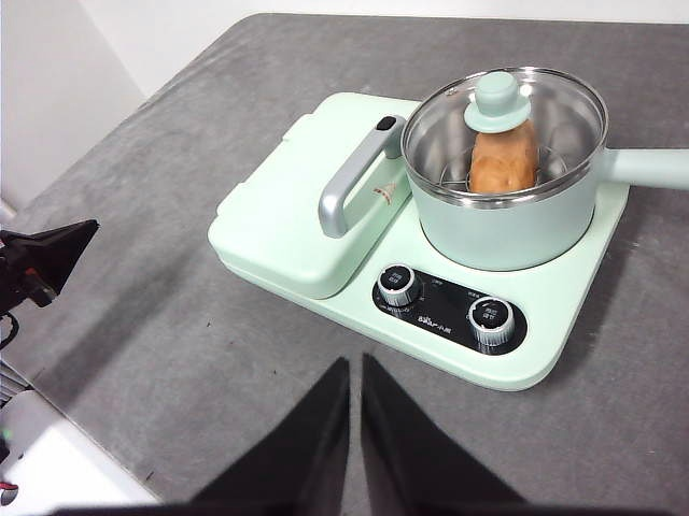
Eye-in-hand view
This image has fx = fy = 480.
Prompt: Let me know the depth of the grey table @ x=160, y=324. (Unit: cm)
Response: Around 55.5 cm.

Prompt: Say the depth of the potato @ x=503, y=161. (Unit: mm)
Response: Around 376 mm.

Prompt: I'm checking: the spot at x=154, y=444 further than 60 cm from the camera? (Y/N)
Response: N.

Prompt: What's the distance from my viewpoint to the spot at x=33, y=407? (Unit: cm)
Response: Around 53.1 cm.

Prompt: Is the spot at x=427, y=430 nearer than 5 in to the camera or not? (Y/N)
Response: Y.

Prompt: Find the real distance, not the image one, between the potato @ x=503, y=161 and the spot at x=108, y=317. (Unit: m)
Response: Around 0.483 m.

